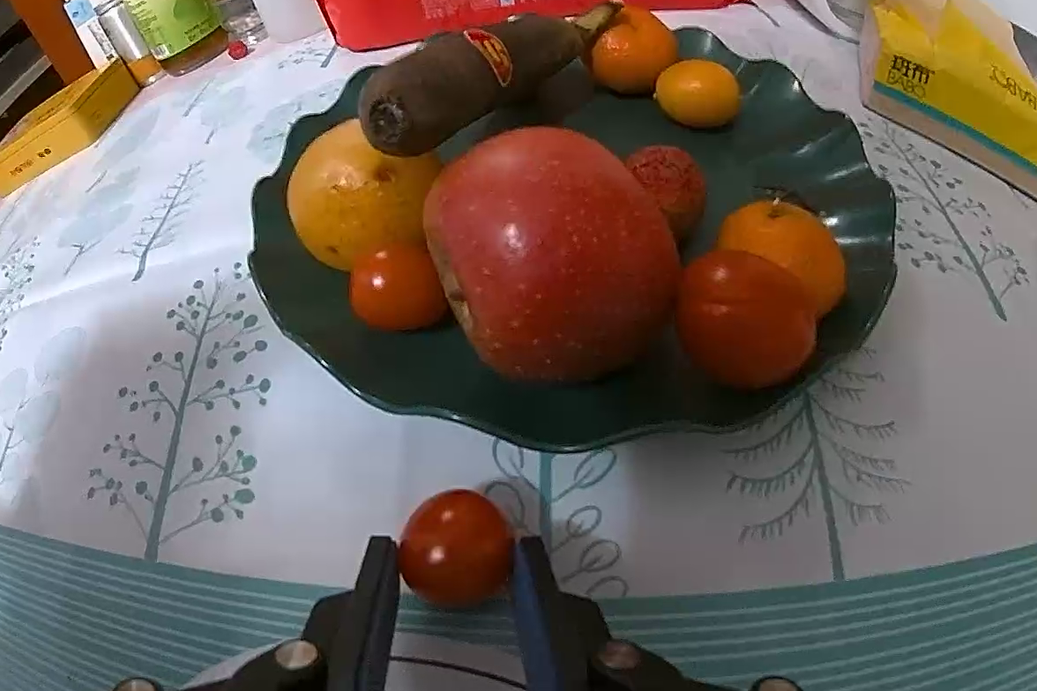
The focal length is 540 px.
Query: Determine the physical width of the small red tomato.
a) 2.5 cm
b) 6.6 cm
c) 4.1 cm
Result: a
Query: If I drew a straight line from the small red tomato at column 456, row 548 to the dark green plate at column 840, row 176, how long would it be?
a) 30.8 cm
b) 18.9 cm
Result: b
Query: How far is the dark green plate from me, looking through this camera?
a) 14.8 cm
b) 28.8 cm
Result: a
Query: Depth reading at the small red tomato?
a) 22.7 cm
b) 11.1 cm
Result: b
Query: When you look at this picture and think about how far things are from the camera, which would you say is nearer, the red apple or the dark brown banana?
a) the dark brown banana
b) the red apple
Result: b
